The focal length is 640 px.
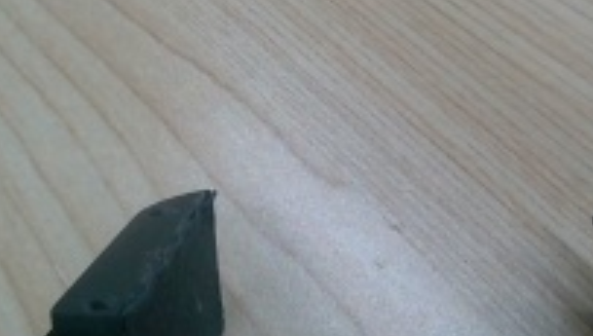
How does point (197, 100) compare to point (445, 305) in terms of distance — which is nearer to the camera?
point (445, 305)

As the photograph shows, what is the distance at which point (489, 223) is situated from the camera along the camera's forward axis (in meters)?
0.11

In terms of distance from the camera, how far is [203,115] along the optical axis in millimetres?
131

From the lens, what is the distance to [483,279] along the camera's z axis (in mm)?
106

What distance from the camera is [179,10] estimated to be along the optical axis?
14.8cm

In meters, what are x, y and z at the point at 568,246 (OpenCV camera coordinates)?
(0.048, 0.014, 0.108)

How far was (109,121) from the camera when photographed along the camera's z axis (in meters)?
0.13

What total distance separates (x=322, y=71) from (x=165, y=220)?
62 millimetres

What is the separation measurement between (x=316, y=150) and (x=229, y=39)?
3.5cm

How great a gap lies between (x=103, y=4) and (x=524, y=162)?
3.91 inches

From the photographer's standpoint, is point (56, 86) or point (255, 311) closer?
point (255, 311)

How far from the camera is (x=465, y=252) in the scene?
0.11m

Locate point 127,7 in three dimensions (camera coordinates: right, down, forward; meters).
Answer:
(-0.038, -0.036, 0.150)

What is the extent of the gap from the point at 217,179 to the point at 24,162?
3.8 cm

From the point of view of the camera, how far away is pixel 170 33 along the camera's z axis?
14.4cm

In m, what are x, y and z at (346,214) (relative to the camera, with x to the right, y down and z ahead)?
(0.009, 0.009, 0.115)

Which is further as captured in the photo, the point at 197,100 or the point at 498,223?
the point at 197,100

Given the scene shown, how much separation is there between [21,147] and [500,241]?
0.09 meters

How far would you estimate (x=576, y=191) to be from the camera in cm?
11.4

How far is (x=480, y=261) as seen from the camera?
108 mm
